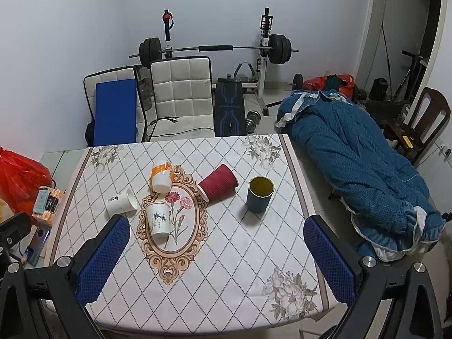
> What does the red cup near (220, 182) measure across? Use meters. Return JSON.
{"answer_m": 0.077}
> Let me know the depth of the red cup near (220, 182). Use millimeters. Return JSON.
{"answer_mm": 643}
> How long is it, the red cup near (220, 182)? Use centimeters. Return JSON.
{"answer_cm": 11.9}
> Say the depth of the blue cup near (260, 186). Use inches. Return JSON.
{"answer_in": 24.0}
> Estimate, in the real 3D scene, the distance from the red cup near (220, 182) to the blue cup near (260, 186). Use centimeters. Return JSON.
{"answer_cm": 12.3}
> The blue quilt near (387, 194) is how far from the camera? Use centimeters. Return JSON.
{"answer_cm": 95.9}
